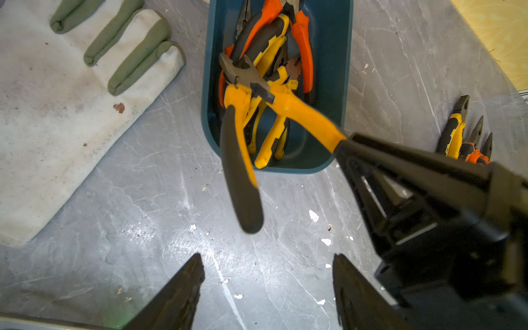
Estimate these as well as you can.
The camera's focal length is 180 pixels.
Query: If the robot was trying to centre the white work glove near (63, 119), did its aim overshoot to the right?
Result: yes
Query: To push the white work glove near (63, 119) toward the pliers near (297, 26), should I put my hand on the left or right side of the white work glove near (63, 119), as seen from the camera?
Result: left
